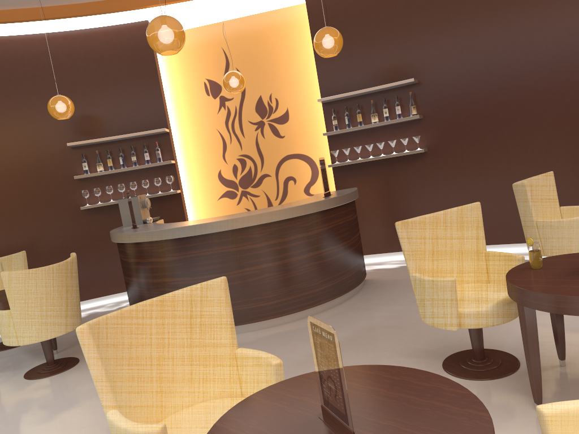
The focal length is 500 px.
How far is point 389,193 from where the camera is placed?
6678 millimetres

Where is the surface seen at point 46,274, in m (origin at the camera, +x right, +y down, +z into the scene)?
(-2.09, 0.49, 4.31)

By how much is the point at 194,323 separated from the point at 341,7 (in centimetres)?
539

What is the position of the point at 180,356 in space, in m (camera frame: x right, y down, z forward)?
(-0.51, 0.65, 2.33)

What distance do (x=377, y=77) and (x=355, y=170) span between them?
1.24m

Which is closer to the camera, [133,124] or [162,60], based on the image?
[133,124]

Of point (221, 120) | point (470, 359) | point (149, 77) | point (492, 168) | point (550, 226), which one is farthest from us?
point (221, 120)

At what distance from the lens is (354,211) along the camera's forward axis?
5616mm

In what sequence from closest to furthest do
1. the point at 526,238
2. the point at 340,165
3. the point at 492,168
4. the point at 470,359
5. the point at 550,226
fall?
the point at 470,359
the point at 550,226
the point at 526,238
the point at 492,168
the point at 340,165

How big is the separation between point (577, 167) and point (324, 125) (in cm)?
344

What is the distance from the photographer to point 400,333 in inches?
160

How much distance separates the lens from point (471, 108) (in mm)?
6068

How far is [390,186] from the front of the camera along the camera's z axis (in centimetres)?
665

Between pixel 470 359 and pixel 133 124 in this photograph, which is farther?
pixel 133 124

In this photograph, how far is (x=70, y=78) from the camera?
688cm

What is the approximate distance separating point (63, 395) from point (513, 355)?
3.36 m

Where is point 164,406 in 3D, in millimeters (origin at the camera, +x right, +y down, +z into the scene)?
(-565, 854, 2263)

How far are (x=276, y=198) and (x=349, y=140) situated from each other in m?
1.63

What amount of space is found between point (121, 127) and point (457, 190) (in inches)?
182

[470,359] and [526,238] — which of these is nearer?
[470,359]

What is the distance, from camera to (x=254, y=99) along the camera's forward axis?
766 cm

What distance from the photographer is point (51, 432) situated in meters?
3.35

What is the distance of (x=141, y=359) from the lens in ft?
7.27
